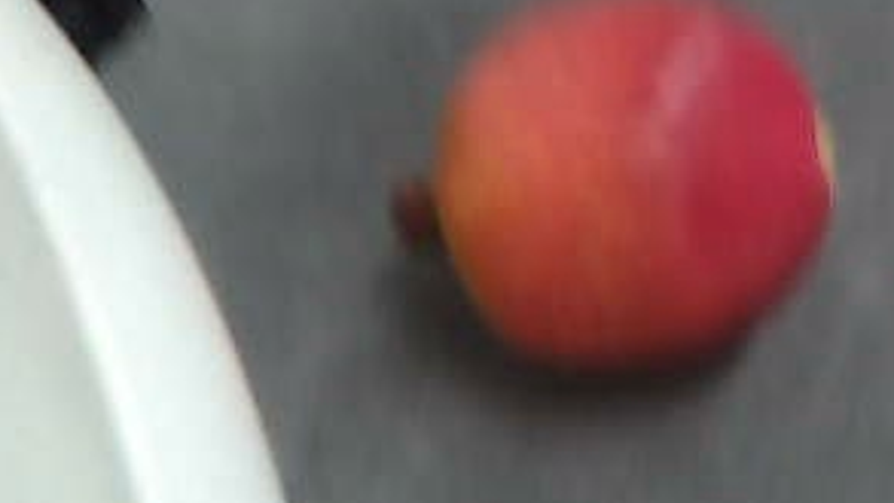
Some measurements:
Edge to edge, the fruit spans 7.8 cm.
